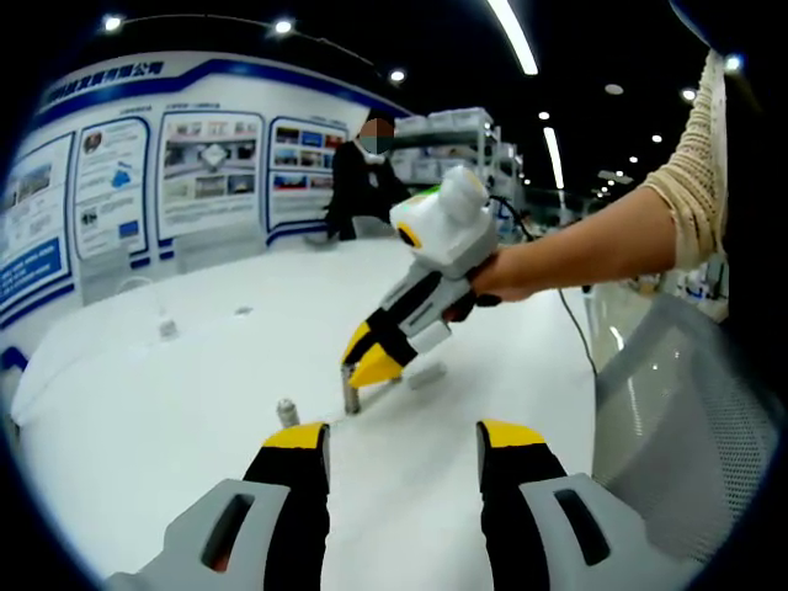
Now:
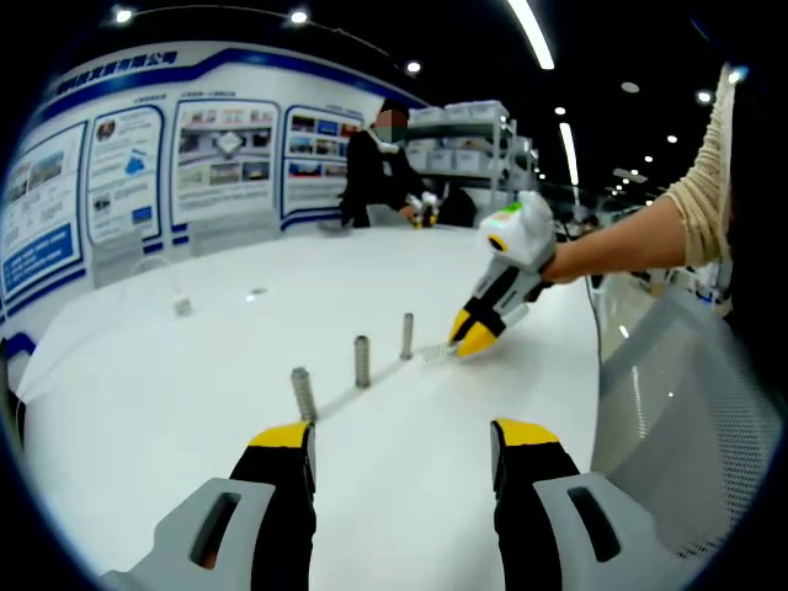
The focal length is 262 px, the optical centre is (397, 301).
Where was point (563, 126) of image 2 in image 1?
[547, 130]
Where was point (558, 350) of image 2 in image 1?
[551, 362]
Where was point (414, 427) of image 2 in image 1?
[407, 453]
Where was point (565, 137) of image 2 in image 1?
[549, 141]
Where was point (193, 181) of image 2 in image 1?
[179, 195]
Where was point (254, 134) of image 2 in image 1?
[239, 147]
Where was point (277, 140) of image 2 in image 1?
[262, 152]
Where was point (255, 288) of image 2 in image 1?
[241, 307]
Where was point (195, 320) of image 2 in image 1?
[181, 342]
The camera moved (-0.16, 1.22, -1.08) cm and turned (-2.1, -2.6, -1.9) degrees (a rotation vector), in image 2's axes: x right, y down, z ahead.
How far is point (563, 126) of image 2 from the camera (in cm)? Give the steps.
Match in image 1: (547, 130)
Lens distortion: too large to triangulate
Depth ≈ 310.0 cm
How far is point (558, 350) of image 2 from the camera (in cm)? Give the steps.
Match in image 1: (551, 362)
Lens distortion: too large to triangulate
Depth ≈ 33.4 cm
